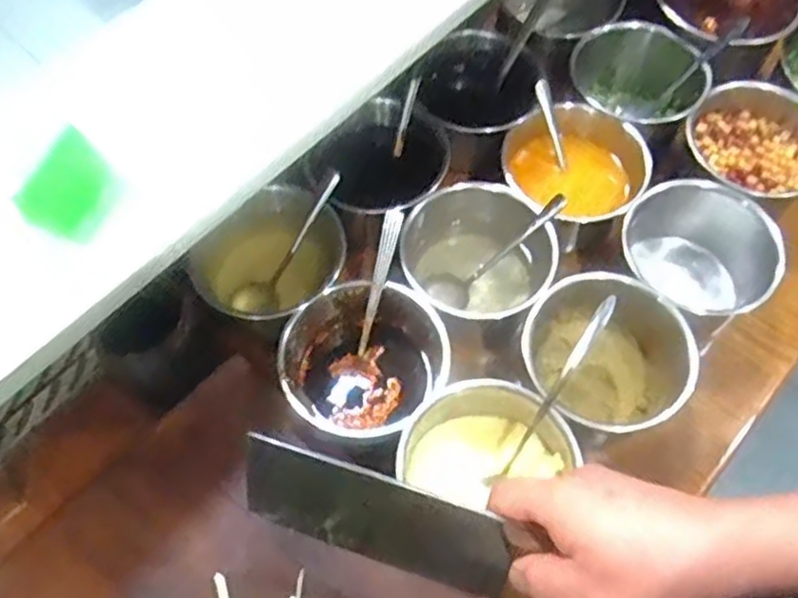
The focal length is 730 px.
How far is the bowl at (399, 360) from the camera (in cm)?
61.6
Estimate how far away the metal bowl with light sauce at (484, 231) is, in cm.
66.1
